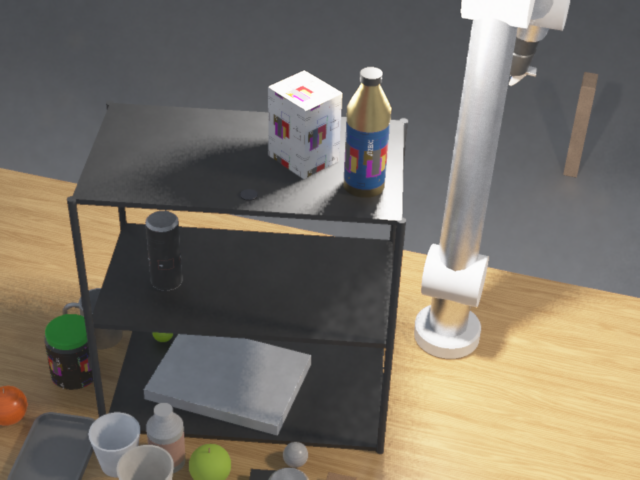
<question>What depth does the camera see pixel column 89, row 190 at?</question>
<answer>Estimated at 1.64 m.</answer>
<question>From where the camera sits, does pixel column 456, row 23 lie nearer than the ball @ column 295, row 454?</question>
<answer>No</answer>
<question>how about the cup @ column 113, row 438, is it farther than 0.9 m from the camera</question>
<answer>Yes</answer>
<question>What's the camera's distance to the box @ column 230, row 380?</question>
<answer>The camera is 2.00 m from the box @ column 230, row 380.</answer>
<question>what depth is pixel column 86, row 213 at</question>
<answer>It's about 2.42 m away.</answer>
